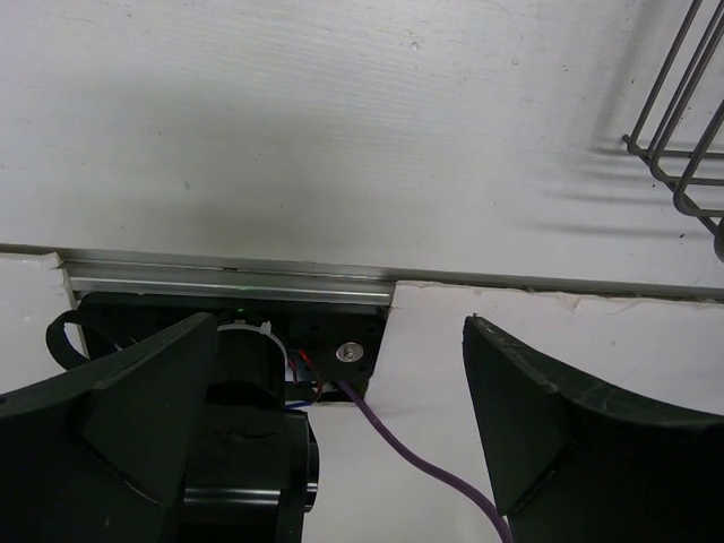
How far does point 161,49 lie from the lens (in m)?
0.20

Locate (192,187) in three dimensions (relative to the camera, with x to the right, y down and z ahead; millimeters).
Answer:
(-89, -49, 247)

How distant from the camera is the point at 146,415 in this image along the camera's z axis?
0.10 meters

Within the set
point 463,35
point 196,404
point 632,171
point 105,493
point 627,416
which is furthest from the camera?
point 632,171

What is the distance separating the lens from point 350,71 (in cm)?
22.1

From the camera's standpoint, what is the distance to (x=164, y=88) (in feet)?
0.71

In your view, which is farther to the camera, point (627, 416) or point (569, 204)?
point (569, 204)

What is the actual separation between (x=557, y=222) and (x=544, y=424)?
23.5cm

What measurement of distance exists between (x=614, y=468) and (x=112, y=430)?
0.291ft

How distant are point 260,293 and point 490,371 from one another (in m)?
0.20

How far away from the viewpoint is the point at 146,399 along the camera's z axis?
0.332ft

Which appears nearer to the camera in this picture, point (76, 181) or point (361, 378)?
point (76, 181)

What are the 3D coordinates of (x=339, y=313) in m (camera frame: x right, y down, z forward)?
(-0.009, 0.026, 0.307)

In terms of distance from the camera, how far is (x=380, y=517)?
19.34 inches

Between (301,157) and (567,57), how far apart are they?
5.86 inches

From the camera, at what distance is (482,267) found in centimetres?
30.4

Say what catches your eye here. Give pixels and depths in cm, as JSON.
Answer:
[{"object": "bench", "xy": [282, 114], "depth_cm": 23.0}]

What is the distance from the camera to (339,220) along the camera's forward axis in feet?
0.89
